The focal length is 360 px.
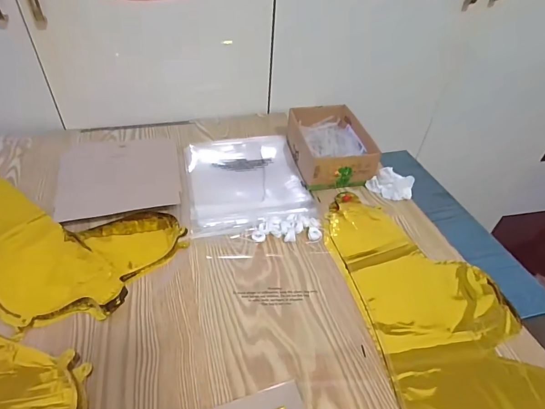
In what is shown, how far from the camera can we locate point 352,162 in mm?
631

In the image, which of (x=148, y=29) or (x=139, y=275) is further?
(x=148, y=29)

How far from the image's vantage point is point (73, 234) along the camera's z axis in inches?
21.29

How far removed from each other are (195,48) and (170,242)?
16.99 inches

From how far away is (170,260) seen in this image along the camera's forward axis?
521mm

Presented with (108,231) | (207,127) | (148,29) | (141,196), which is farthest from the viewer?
(207,127)

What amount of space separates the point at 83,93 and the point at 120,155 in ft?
0.63

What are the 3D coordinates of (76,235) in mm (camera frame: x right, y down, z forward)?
(-307, 48, 541)

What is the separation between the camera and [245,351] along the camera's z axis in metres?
0.43

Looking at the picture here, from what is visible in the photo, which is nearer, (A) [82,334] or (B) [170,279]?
(A) [82,334]

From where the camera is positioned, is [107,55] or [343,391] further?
[107,55]

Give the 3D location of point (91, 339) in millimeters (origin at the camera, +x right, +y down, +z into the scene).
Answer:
(-220, 164, 423)

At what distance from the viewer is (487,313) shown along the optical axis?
1.609 ft

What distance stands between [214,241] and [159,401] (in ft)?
0.77

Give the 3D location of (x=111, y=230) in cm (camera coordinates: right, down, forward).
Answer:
(-26.0, 4.1, 56.2)

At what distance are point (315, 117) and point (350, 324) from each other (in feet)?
1.48

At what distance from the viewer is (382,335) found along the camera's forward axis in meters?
0.46

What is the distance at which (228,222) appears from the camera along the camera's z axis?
58.2 centimetres

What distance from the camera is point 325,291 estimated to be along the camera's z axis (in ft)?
1.64

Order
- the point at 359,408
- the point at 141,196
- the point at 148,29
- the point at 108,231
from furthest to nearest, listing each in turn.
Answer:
the point at 148,29 > the point at 141,196 > the point at 108,231 > the point at 359,408

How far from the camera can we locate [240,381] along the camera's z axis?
1.316 feet

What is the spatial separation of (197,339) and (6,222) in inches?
14.60

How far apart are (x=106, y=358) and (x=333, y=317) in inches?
11.11
